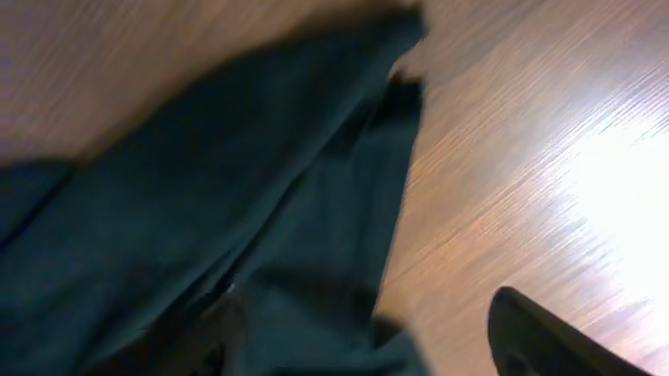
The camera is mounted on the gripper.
Horizontally, the black fabric at (230, 215) is offset from the gripper to the left.
Moving straight along its axis, the tool tip reaches the level of the black fabric at (230, 215) after 15.4 cm.
